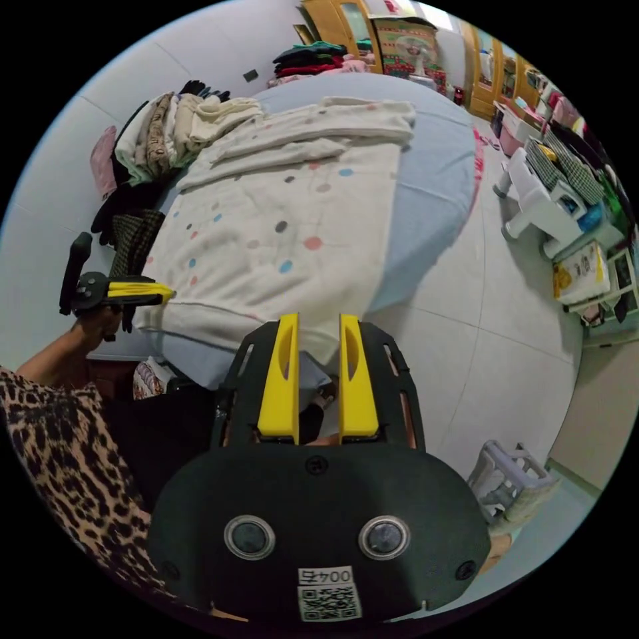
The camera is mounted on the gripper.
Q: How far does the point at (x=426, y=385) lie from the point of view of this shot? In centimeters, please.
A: 79.4 centimeters
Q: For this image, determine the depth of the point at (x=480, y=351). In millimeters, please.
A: 735 millimeters
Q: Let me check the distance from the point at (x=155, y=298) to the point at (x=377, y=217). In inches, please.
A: 13.4 inches
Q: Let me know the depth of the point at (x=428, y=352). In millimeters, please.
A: 810 millimeters
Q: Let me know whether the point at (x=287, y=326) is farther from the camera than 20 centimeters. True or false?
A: false
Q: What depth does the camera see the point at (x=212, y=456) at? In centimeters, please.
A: 4.4 centimeters
